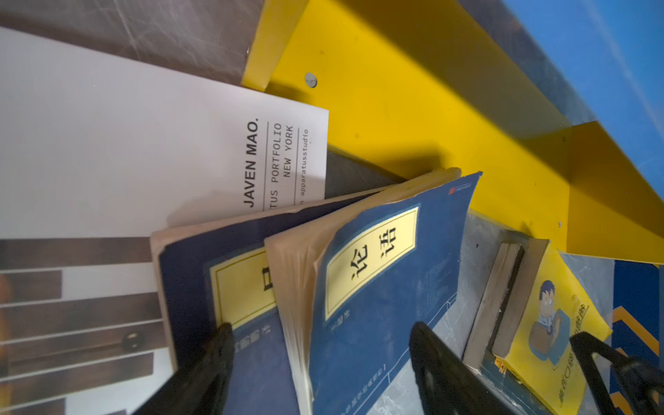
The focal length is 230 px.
Operator: In this wrist camera shot, should the white book near (125, 144) be moved to the right or to the left to line up with the gripper?
Robot: right
Operator: Is the gripper's alignment error with respect to the yellow label near (374, 261) more than 0.7 inches?
Robot: Yes
Operator: To be placed on the yellow label near (374, 261), does the white book near (125, 144) have to go down or up in the frame?
Robot: down
Operator: If the camera-carrying gripper advances 0.8 inches, do the fingertips travel past the point even with the yellow label near (374, 261)?
Robot: No
Operator: i'm wondering: would 2 inches forward leave the fingertips short of the white book near (125, 144)?
Robot: No
